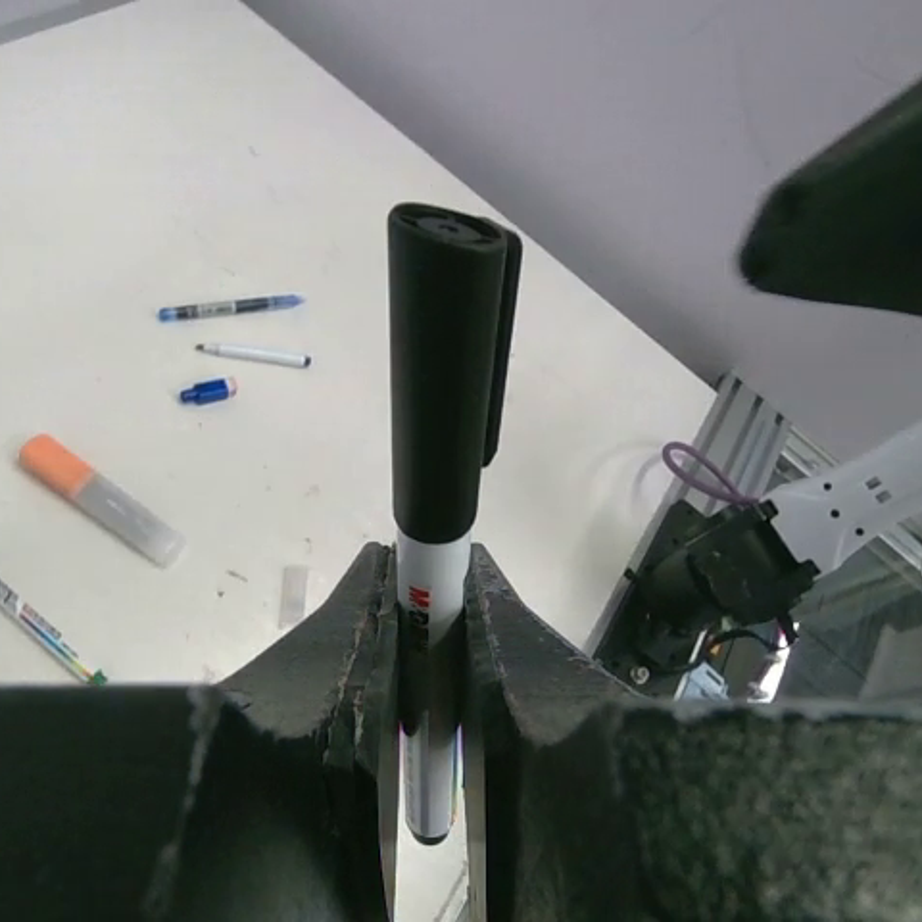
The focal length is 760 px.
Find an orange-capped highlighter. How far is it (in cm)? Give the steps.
Location: (41, 456)
Edges: (27, 444), (176, 556)
Span in the image = sqrt((176 - 27)**2 + (556 - 444)**2) = 186 px
True span ~ 11.8 cm
Distance = focal length * true span / span in the image = 760 * 11.8 / 186 = 48.2 cm
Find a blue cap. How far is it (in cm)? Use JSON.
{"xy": [208, 392], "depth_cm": 55.0}
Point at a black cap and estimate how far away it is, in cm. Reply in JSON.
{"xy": [452, 287], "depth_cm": 7.9}
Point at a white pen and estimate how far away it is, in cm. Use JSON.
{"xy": [250, 354], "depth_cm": 58.7}
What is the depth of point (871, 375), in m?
0.745
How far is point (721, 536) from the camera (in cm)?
52.6
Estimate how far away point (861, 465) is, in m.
0.482
